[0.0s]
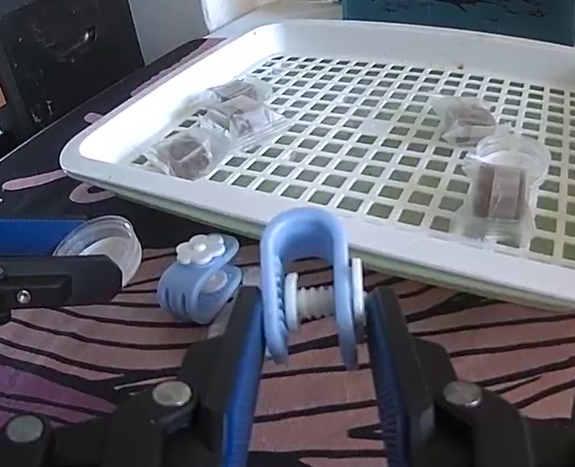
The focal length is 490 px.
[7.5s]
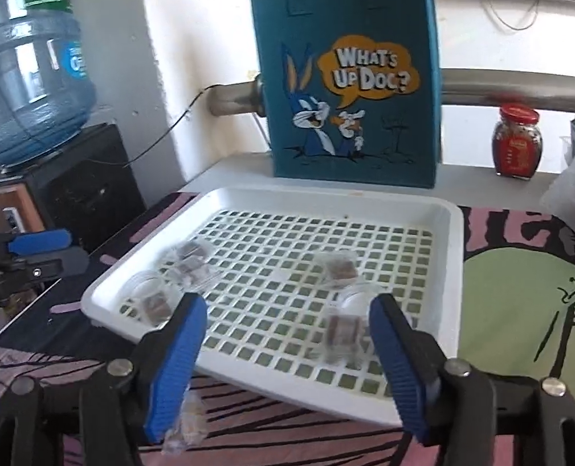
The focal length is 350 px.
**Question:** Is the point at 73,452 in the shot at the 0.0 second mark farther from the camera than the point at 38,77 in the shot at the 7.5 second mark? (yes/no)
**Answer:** No

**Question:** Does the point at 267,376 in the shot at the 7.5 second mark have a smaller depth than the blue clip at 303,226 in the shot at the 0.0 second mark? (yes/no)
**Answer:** No

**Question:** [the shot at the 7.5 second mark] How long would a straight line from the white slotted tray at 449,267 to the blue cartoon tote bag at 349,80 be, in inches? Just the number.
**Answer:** 12.3

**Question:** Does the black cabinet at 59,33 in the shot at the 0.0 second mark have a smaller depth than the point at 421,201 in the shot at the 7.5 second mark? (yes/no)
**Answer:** No

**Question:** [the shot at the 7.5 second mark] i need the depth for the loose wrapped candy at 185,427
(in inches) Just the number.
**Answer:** 8.3

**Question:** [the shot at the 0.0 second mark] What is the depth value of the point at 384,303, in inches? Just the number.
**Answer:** 4.4

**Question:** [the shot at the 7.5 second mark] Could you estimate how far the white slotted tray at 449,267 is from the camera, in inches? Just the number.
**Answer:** 10.2

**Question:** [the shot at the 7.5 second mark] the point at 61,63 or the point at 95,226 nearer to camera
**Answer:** point at 61,63

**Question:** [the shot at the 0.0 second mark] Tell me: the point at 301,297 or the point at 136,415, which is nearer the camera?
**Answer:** point at 136,415

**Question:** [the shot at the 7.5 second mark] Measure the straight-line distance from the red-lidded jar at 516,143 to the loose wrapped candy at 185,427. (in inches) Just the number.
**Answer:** 20.3

